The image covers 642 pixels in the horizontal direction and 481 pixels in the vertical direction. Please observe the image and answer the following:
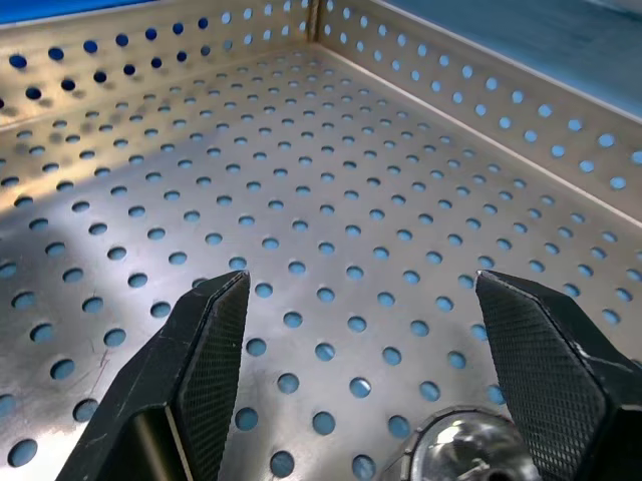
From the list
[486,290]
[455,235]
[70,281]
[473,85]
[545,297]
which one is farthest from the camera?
[473,85]

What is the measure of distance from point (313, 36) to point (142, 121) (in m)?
0.138

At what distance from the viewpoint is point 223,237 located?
15.1cm

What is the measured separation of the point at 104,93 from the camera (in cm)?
19.7

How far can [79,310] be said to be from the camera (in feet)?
0.409

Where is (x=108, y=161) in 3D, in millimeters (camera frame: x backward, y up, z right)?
(-171, 35, -90)

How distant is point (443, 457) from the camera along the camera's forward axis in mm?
83

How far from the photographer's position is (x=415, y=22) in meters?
0.218

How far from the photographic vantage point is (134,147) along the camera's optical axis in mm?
179

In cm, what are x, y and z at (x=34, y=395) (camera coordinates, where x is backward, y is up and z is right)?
(-10.7, -4.2, -7.7)

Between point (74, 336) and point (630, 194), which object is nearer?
point (74, 336)

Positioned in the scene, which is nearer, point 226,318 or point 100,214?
point 226,318

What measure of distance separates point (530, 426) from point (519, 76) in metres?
0.180

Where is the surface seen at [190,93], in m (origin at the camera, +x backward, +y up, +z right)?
(-0.212, 0.081, -0.068)

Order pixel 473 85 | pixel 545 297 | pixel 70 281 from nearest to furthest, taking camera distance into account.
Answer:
pixel 545 297 → pixel 70 281 → pixel 473 85

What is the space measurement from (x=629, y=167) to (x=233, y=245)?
184 mm

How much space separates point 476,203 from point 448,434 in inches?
4.72

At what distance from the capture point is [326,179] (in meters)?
0.182

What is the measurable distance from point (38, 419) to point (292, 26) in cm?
25.0

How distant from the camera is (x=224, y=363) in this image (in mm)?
79

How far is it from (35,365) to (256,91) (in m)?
0.169

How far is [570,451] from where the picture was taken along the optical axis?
0.209 ft

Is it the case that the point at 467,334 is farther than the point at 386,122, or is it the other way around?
the point at 386,122
